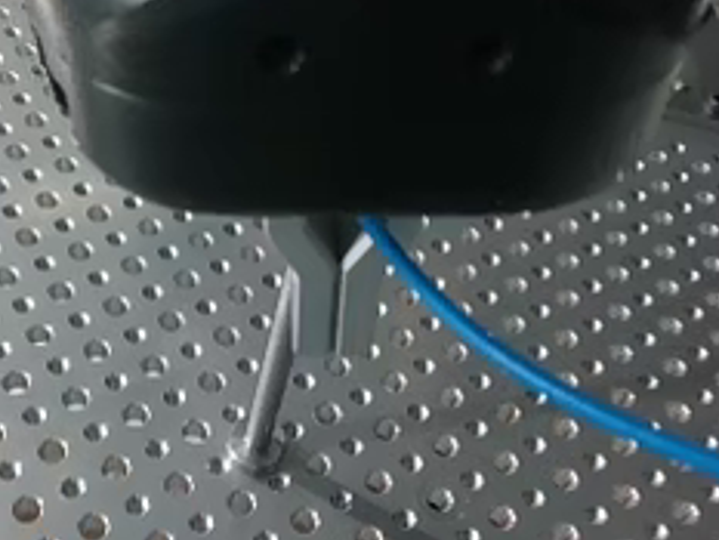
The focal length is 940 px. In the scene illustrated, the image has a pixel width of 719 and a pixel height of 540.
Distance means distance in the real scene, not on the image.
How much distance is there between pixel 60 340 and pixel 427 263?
143mm

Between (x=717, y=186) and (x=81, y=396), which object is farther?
(x=717, y=186)

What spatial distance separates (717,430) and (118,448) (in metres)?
0.208

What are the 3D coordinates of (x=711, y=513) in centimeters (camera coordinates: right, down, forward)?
(11.4, 8.0, 32.0)

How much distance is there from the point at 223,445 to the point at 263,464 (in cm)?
1.5

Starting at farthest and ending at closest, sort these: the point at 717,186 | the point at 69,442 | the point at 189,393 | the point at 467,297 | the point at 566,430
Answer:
the point at 717,186, the point at 467,297, the point at 566,430, the point at 189,393, the point at 69,442

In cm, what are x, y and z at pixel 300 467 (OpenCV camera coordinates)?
(-1.9, 6.3, 29.7)

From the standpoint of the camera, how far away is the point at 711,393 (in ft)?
1.164

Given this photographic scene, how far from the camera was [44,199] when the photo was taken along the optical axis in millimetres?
348

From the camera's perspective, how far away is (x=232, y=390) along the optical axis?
0.309 m

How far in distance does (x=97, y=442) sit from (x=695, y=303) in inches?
9.34

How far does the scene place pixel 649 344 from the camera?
36.8cm

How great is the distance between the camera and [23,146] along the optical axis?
0.361 m

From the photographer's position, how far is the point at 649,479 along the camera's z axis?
329 millimetres

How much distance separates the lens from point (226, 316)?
329 millimetres

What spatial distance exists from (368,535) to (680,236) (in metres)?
0.200

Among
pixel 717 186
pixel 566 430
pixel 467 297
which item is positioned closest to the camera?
pixel 566 430

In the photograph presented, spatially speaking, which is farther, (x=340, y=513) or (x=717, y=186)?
(x=717, y=186)

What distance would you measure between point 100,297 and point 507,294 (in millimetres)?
153

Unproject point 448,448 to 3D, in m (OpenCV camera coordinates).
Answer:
(0.030, 0.060, 0.318)

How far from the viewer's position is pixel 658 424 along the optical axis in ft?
1.116

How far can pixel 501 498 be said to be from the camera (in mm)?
306

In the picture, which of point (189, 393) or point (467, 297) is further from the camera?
point (467, 297)
